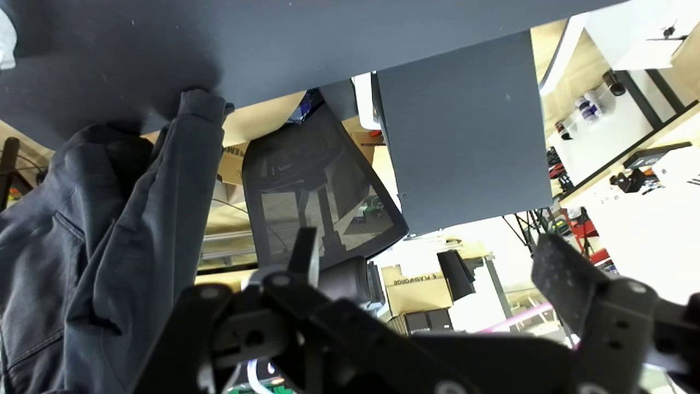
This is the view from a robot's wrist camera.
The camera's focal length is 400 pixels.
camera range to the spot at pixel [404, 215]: 112.7 centimetres
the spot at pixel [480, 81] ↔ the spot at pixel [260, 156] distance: 73.1 centimetres
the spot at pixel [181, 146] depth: 70.6 centimetres
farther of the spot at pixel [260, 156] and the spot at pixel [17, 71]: the spot at pixel [260, 156]
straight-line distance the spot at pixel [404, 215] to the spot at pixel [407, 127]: 24.6 centimetres
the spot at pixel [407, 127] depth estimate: 110.4 centimetres
